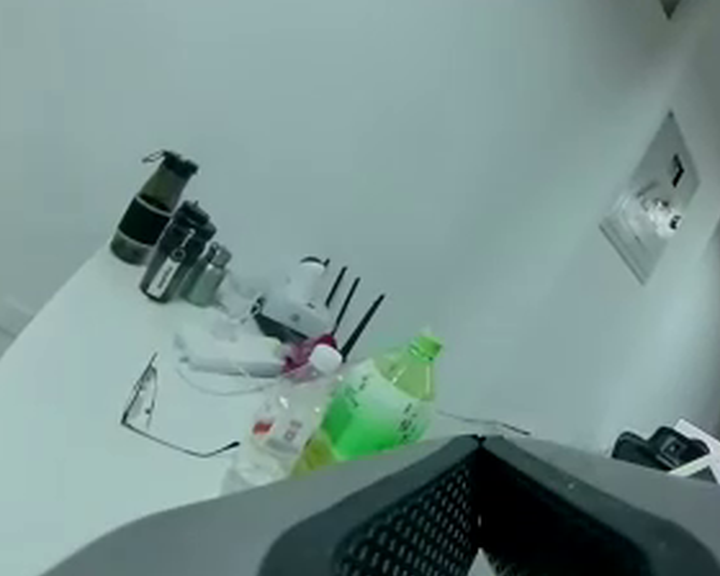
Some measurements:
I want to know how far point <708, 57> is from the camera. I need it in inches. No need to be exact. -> 41in.
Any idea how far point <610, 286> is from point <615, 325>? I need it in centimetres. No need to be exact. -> 22cm.
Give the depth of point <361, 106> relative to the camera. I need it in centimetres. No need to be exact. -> 100cm.
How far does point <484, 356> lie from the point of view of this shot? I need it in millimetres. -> 1250mm.
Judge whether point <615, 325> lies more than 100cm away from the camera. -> Yes.
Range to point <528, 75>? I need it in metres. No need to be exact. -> 1.08m.
